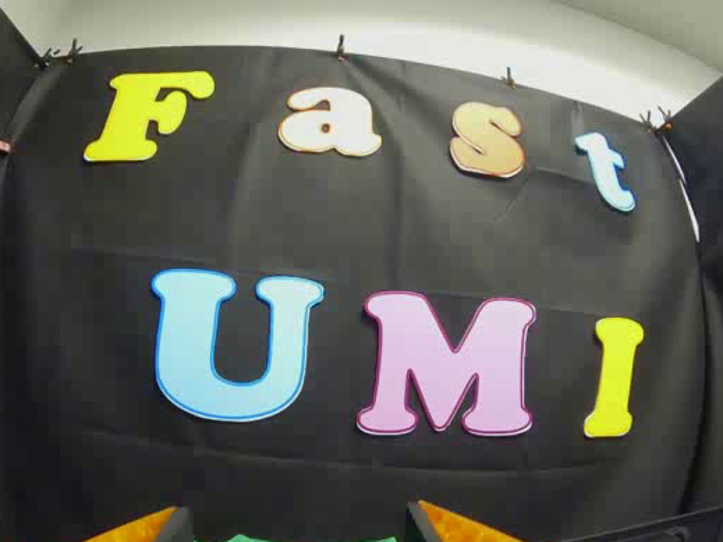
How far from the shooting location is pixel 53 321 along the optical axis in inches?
32.08

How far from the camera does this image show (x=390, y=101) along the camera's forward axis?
1.134m

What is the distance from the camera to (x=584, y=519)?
2.636 feet

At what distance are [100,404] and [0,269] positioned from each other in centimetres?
48.7

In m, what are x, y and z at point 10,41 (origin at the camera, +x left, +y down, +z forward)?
(1.056, -0.893, 0.888)

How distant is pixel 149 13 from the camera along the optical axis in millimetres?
1243

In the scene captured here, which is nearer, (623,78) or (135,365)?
(135,365)

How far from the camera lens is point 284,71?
114.3 cm

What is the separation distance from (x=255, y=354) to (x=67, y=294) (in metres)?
0.462

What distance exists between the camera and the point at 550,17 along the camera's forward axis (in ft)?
4.559

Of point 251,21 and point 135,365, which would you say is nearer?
point 135,365

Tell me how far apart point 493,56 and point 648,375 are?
1229 millimetres

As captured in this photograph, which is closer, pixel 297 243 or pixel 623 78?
pixel 297 243

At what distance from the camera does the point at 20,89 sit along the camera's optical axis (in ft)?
3.292

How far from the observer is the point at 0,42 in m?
0.840

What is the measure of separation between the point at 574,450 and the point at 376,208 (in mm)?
781

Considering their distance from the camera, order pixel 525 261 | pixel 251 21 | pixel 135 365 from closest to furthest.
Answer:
pixel 135 365, pixel 525 261, pixel 251 21

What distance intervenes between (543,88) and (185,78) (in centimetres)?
112.8

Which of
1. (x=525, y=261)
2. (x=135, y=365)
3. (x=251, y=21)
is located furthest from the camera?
(x=251, y=21)

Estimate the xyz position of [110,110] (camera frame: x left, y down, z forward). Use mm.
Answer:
(675, -535, 1035)

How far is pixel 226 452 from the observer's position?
771 mm

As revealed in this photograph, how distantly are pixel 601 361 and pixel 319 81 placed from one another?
3.614ft

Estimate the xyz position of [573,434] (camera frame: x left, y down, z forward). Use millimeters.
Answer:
(-494, 405, 873)
